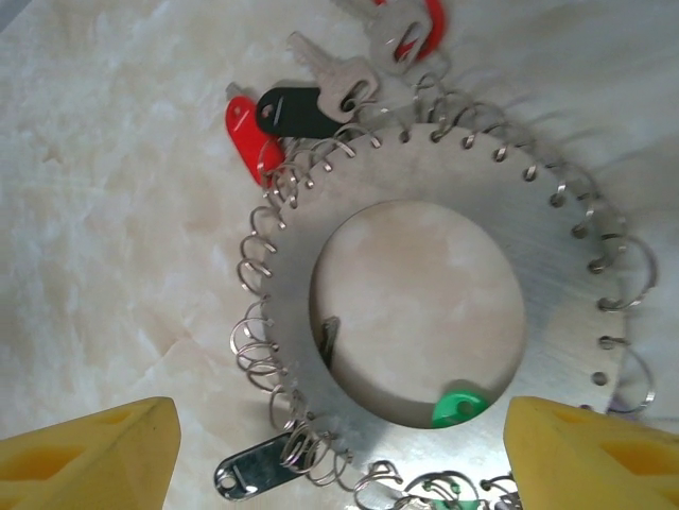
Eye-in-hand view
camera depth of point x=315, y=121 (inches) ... 6.9
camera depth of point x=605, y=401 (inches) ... 5.2
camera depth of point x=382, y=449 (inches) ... 6.7
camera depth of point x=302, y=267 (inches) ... 7.4
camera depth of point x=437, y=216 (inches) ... 6.2
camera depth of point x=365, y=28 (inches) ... 6.5
